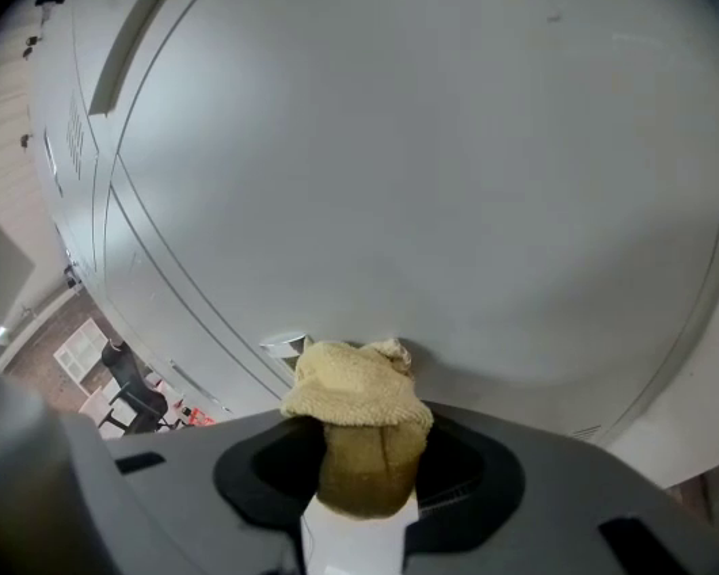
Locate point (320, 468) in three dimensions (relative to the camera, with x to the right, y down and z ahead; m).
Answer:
(-0.018, 0.079, 0.070)

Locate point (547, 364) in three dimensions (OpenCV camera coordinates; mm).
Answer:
(91, 36, 72)

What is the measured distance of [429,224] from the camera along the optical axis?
0.06 m

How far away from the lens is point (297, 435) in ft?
0.20

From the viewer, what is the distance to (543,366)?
0.07 m

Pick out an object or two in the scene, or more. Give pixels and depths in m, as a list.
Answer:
- yellow cloth (356, 388): 0.075 m
- pale grey locker door (455, 182): 0.050 m

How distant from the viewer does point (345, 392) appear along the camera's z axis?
7.5 cm

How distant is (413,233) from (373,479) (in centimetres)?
9.5

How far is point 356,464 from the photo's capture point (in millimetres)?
65

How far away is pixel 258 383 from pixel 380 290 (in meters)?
0.15

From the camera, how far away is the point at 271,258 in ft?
0.27

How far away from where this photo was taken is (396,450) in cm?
6.5

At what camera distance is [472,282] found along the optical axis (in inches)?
2.53

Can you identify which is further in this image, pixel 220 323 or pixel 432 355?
pixel 220 323

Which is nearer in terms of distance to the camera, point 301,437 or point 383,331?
point 301,437

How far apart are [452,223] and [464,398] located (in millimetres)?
102

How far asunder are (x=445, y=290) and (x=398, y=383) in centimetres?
4.1

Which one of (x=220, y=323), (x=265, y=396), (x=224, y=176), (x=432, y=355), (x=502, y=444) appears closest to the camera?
(x=502, y=444)
